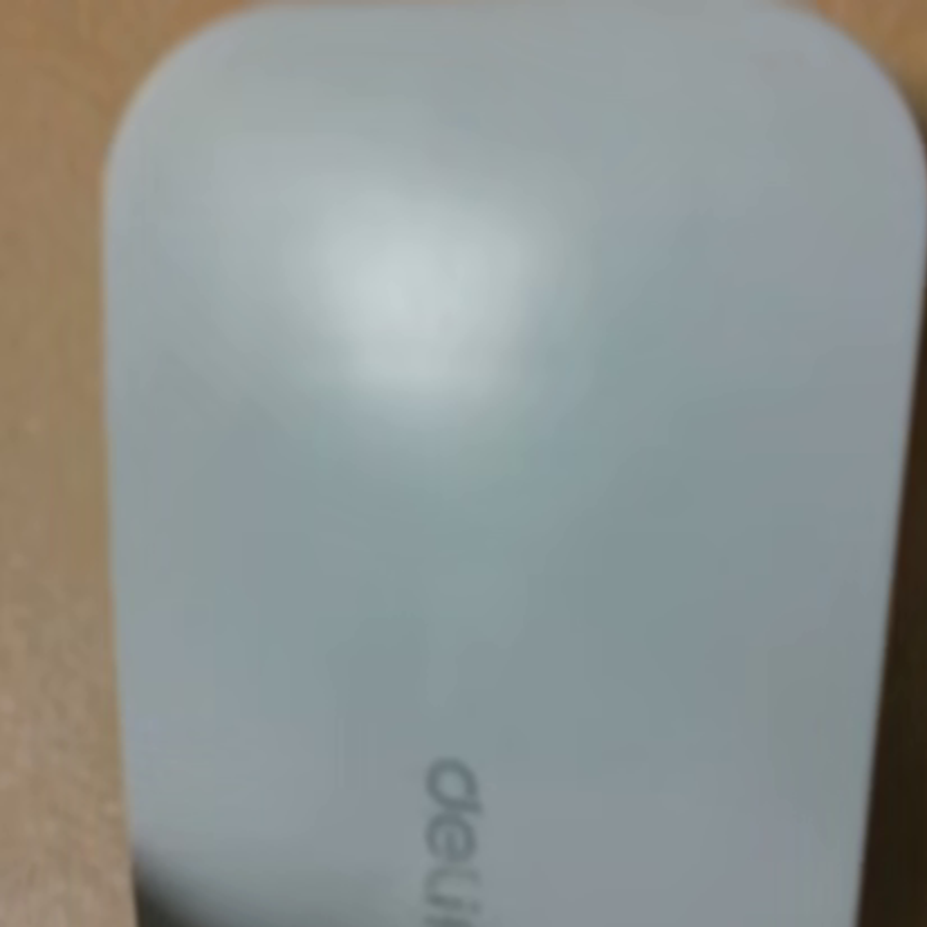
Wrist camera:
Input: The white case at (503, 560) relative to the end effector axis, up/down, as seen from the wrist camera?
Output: Up 4 cm.
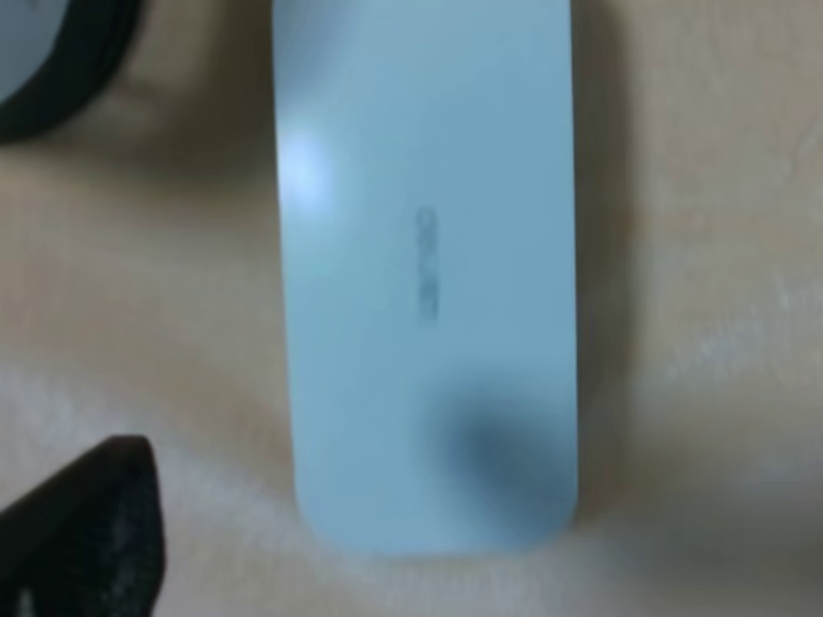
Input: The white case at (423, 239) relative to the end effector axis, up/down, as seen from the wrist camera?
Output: Up 1 cm.
